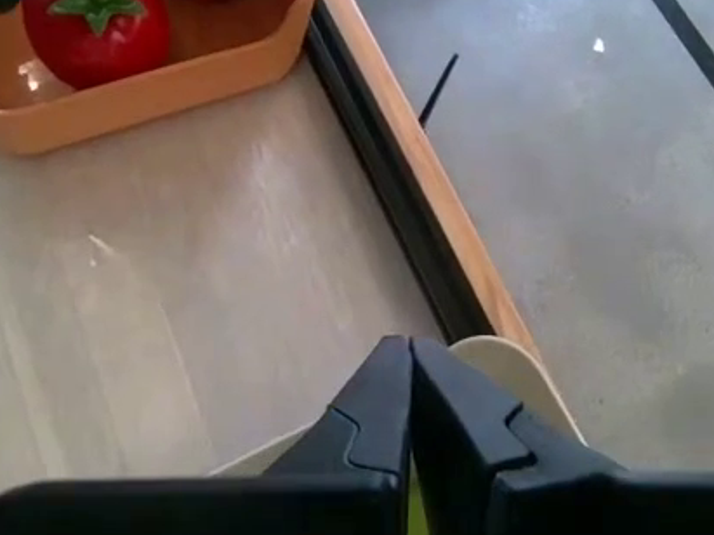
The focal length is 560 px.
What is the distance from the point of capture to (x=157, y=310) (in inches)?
11.03

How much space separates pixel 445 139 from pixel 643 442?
2.598ft

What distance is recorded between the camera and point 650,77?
1472mm

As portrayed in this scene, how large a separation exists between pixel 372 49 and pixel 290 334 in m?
0.173

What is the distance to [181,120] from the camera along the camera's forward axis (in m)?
0.315

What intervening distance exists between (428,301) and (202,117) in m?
0.162

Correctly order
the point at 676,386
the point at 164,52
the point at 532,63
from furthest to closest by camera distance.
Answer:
the point at 532,63 → the point at 676,386 → the point at 164,52

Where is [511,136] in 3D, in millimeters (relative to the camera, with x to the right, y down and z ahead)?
(376, -319, 1361)

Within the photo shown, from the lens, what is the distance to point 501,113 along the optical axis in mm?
1377

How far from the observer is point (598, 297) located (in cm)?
125.5

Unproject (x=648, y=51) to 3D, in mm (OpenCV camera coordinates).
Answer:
(789, -585, 1500)

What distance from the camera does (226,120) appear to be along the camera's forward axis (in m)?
0.318

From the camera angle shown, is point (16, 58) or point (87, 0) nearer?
point (87, 0)

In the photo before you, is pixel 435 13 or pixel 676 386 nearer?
pixel 676 386

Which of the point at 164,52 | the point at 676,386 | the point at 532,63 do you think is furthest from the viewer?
the point at 532,63

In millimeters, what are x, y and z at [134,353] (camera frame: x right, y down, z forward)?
(-107, 41, 272)

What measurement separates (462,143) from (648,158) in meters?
0.480

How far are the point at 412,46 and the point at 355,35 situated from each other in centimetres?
116.8

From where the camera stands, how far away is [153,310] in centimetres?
28.0

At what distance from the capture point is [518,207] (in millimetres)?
1301

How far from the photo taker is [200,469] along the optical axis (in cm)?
25.9

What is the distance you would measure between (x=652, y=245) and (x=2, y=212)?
1.350 meters

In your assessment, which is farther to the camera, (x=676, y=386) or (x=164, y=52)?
(x=676, y=386)
